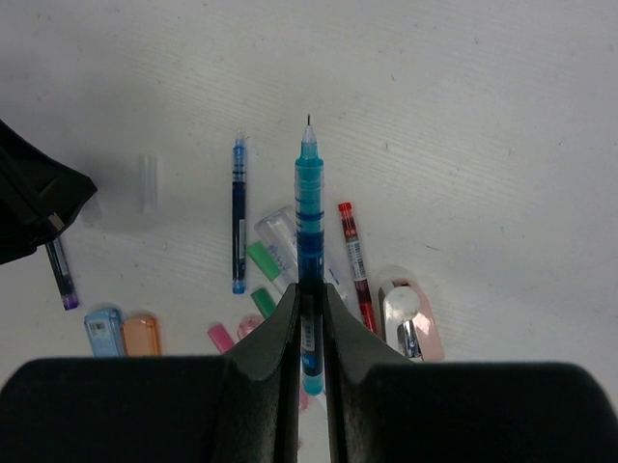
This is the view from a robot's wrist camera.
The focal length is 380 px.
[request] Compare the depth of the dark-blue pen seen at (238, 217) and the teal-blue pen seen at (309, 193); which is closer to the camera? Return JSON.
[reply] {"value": "teal-blue pen"}
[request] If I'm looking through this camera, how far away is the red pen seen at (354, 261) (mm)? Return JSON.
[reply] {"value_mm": 282}
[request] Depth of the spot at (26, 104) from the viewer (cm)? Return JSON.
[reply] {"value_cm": 28.6}
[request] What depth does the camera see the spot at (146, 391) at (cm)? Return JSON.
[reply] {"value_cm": 3.3}
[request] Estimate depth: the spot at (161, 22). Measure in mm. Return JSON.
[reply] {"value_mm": 271}
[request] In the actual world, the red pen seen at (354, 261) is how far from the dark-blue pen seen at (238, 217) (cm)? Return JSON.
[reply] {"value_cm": 9.2}
